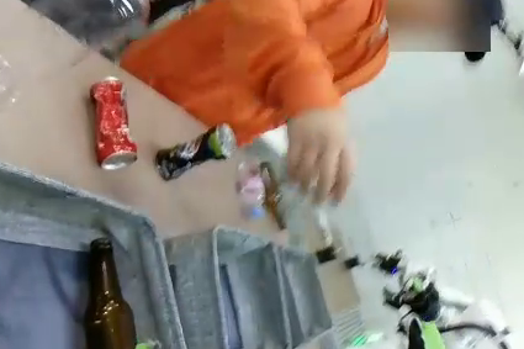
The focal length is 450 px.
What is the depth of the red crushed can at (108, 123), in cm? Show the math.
Actual span: about 5.2 cm
Opposite edges: (92, 127), (129, 119)
Apparent span = sqrt((129 - 92)^2 + (127 - 119)^2) = 38 px
Depth = focal length * actual span / apparent span = 450 * 5.2 / 38 = 61.6 cm
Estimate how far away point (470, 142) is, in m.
3.230
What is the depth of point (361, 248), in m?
3.565
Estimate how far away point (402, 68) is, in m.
3.451
